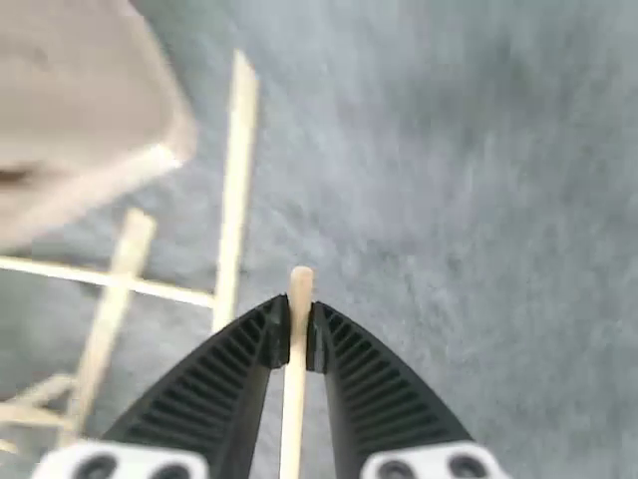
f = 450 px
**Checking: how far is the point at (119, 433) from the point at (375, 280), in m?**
Roughly 0.149 metres

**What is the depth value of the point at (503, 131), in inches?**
Roughly 7.6 inches

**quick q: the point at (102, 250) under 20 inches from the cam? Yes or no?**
Yes

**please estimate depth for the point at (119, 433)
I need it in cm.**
Roughly 8.0 centimetres

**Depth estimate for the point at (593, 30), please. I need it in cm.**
Roughly 17.9 centimetres

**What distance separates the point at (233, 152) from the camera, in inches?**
Roughly 8.2 inches

